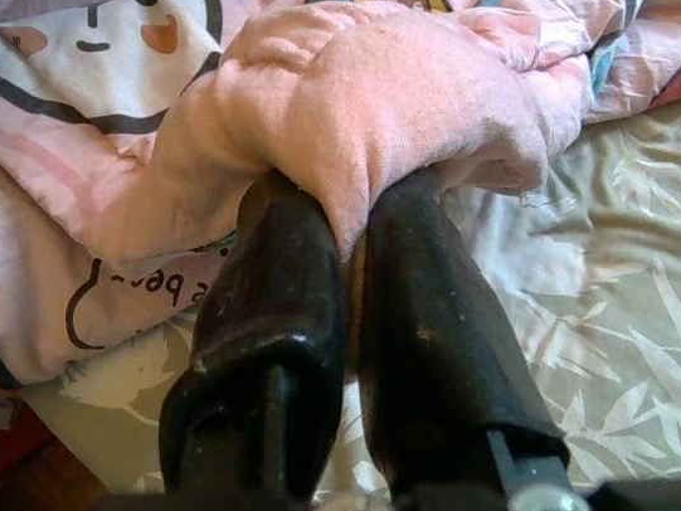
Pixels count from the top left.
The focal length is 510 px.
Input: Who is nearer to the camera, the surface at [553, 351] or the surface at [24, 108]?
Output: The surface at [24, 108].
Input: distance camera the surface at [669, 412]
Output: 12.3 inches.
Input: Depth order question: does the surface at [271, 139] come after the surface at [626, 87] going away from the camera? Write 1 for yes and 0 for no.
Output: 0
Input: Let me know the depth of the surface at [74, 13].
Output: 11.3 inches.
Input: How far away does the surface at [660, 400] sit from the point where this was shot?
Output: 12.4 inches.
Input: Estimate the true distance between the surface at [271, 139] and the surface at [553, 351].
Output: 11.7 inches.
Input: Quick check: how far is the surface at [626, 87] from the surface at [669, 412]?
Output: 8.4 inches.
